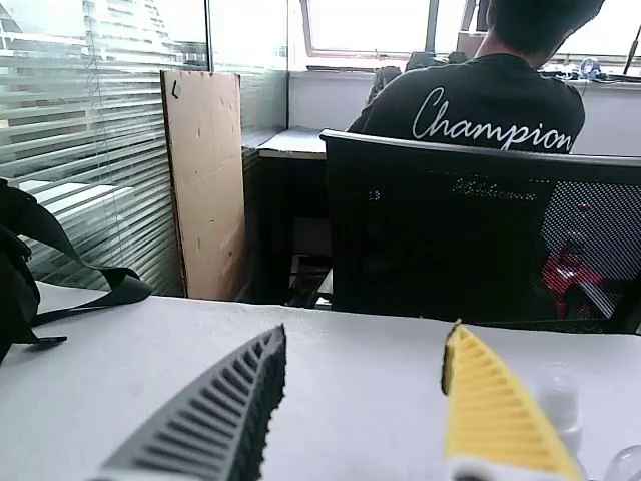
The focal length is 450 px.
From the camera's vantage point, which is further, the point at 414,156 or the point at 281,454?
the point at 414,156

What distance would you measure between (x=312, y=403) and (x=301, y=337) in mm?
69

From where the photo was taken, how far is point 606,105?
5.924 feet

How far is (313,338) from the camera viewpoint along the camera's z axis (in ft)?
1.274

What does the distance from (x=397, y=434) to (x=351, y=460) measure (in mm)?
40

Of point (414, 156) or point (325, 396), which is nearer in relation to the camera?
point (325, 396)

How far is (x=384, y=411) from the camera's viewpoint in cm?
33.0

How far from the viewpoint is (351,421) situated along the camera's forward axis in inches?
12.61

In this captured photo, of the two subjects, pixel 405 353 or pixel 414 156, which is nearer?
pixel 405 353

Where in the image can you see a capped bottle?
(555, 396)

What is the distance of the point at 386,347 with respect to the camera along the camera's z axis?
1.269ft

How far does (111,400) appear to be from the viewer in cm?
31.7

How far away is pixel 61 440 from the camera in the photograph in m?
0.288

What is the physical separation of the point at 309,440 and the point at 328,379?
0.055 meters

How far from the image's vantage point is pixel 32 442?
28.5 centimetres

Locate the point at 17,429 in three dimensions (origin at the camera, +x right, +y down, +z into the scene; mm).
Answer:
(-190, 124, 291)

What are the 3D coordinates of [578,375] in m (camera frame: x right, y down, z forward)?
(0.219, 0.114, 0.374)

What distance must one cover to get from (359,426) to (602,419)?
7.27 inches
